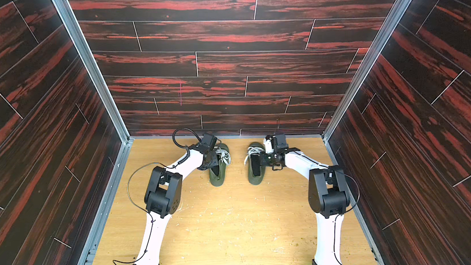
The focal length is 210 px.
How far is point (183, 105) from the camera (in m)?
1.07
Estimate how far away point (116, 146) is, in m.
1.18
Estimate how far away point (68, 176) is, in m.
0.80
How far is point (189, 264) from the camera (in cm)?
81.1
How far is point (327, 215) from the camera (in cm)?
59.3
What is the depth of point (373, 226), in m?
0.90
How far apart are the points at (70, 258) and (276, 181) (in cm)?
92.6
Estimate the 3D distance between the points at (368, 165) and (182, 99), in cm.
90.4
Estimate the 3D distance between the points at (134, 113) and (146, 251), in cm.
74.9
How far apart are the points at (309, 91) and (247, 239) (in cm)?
75.8
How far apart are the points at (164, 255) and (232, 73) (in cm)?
82.1
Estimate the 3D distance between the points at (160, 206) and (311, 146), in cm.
93.4
